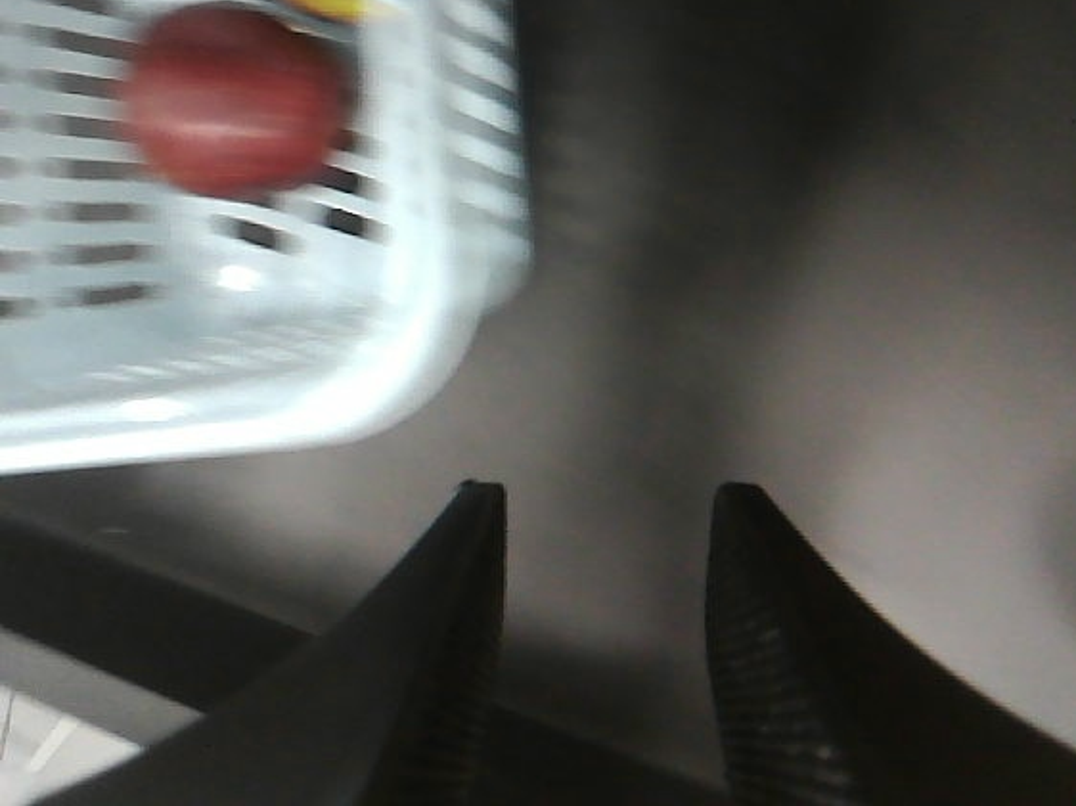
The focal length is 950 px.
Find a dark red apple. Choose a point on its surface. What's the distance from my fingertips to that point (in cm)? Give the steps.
Where the fingertips would meet: at (615, 558), depth ≈ 12.0 cm
Dark red apple: at (232, 96), depth ≈ 34.1 cm
Forward = object depth - fingertip depth = 34.1 - 12.0 = 22.1 cm
Right of the fingertips ≈ -13.6 cm
Down from the fingertips ≈ -11.0 cm
Straight-line distance = sqrt(forward^2 + right^2 + down^2) = sqrt(22.1^2 + (-13.6)^2 + (-11.0)^2) = 28.2 cm
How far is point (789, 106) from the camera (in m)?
0.373
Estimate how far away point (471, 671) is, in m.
0.114
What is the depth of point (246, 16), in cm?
34.4
